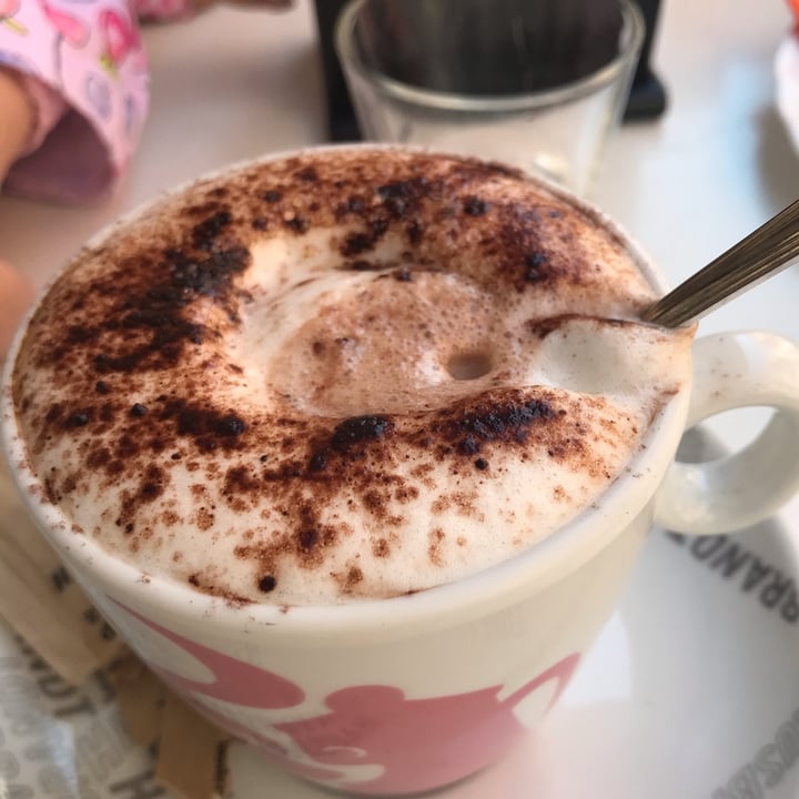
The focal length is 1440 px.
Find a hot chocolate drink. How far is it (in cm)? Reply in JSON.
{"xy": [340, 376], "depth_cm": 19.6}
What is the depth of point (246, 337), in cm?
20.5
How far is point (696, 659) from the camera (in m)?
0.23
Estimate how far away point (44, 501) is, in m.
0.18
